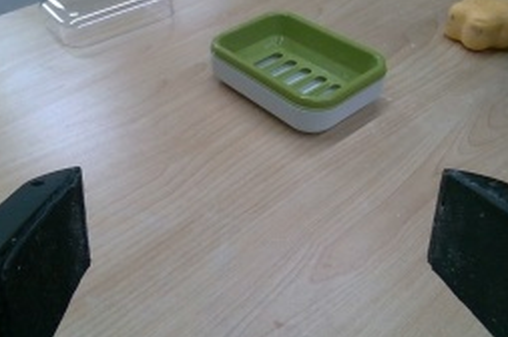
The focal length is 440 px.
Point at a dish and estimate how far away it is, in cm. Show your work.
Pixel: (300, 67)
Endpoints: (215, 36), (365, 104)
Size in the image = √((365 − 215)² + (104 − 36)²) = 165 px
Actual size ≈ 14.0 cm
Depth = focal length × actual size / size in the image = 440 × 14.0 / 165 = 37.3 cm
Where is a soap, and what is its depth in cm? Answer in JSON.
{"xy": [486, 23], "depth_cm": 38.6}
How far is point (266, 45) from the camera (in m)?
0.406
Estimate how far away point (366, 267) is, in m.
0.254
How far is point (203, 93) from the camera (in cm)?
38.2
